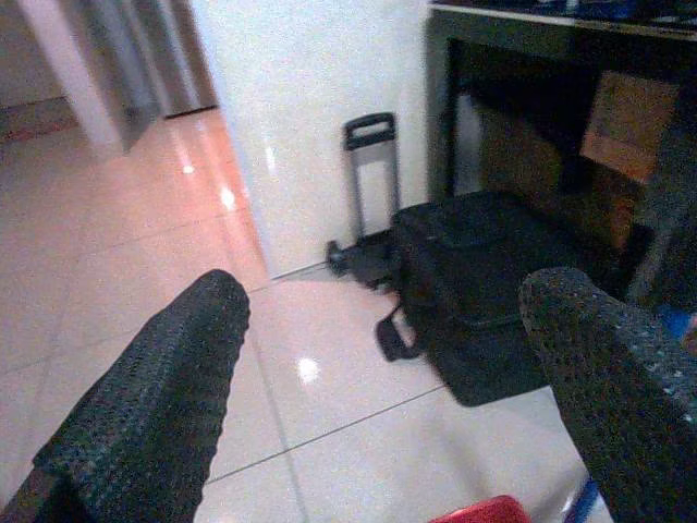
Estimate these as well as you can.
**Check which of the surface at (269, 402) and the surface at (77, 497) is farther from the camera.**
The surface at (269, 402).

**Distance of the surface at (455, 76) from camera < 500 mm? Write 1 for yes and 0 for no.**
0

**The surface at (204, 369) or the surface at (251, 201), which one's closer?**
The surface at (204, 369).

